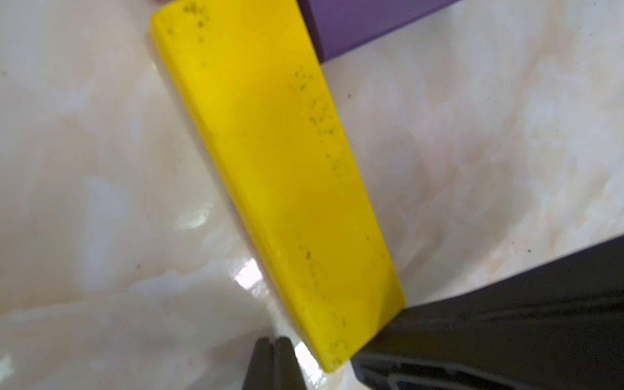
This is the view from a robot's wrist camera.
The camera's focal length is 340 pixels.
Query: Check which of point (494,33) and the long yellow block @ (277,164) is farther from the camera.
Result: Point (494,33)
Query: What is the depth value of point (17,146)? Answer in inches.
Result: 2.5 in
Query: Give me the range from the camera to point (3,189). Answer in inches.
Result: 2.5 in
Query: How far from the long yellow block @ (277,164) is point (17,146)? Answer in inches.
Result: 2.1 in
Query: Need depth of point (464,360) from the camera. Answer in inches.
Result: 3.2 in
Query: Work out how far point (434,340) is from the camera's viewpoint. Answer in inches.
Result: 3.5 in
